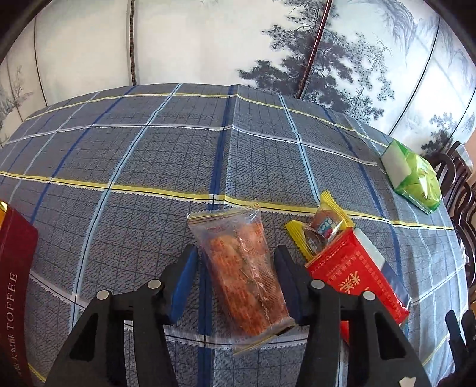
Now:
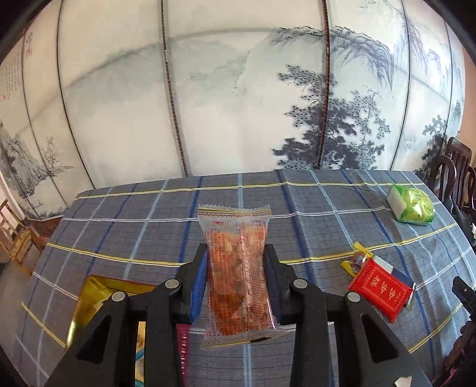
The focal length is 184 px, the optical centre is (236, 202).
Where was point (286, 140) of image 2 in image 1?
[258, 63]
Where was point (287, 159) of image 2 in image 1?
[256, 85]
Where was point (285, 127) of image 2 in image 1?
[260, 46]
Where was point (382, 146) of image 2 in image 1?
[381, 111]
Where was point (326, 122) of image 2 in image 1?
[315, 53]
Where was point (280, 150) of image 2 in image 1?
[248, 73]
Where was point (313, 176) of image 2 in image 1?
[280, 100]
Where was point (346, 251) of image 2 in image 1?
[302, 205]
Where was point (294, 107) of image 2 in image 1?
[275, 26]
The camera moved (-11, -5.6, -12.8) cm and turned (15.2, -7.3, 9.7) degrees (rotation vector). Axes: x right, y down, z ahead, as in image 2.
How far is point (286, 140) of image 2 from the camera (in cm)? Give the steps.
In image 1: (258, 63)
Lens distortion: too large to triangulate
Depth by eye ≈ 58.7 cm
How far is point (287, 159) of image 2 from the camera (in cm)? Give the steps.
In image 1: (256, 85)
Lens distortion: too large to triangulate
Depth by eye ≈ 63.0 cm
